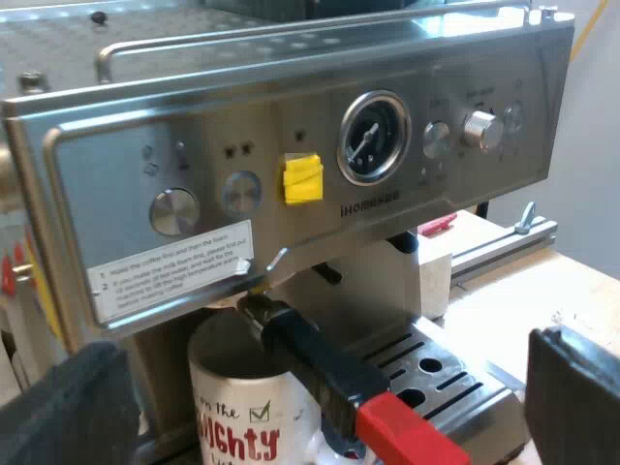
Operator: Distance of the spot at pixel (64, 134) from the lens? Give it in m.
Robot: ~0.196 metres.
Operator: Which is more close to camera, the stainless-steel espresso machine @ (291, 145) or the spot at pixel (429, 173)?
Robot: The stainless-steel espresso machine @ (291, 145).
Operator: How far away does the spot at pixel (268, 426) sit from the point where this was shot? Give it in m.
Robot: ~0.343 metres.
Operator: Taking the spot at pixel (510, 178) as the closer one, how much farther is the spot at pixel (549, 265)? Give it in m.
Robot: ~0.364 metres.
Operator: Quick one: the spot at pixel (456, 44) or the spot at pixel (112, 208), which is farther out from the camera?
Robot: The spot at pixel (456, 44).
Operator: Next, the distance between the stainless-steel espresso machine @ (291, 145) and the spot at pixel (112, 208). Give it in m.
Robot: ~0.080 metres.
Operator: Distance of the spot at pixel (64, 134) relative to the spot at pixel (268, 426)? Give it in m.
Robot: ~0.212 metres.
